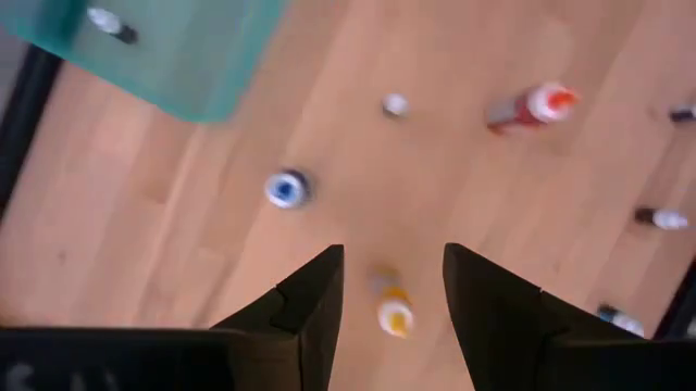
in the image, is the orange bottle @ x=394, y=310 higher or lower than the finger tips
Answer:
lower
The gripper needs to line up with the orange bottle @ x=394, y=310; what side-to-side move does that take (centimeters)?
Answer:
right by 2.6
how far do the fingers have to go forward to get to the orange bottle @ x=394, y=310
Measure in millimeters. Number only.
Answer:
151
